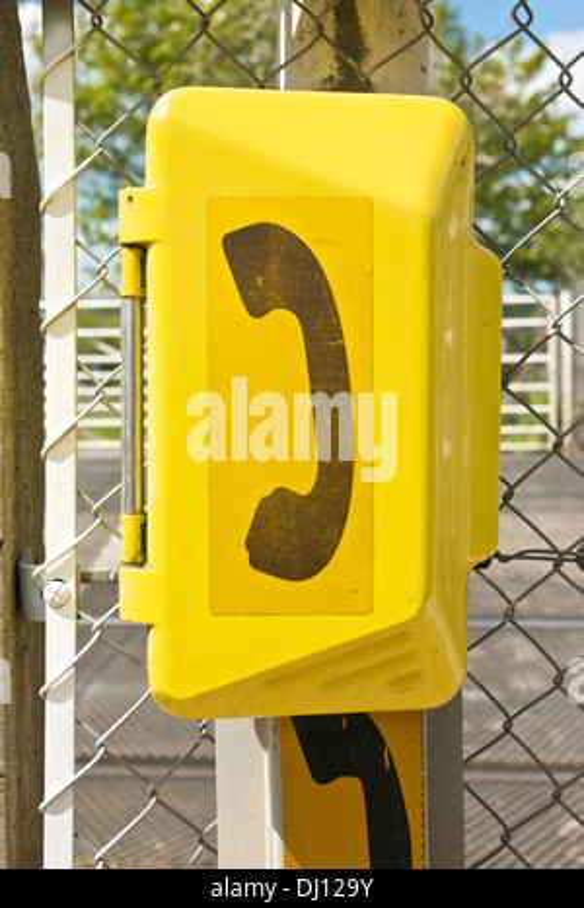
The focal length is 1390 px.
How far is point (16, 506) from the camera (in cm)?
90.8
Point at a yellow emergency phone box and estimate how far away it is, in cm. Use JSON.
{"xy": [312, 399], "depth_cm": 77.1}
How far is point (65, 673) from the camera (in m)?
0.907
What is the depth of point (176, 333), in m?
0.770
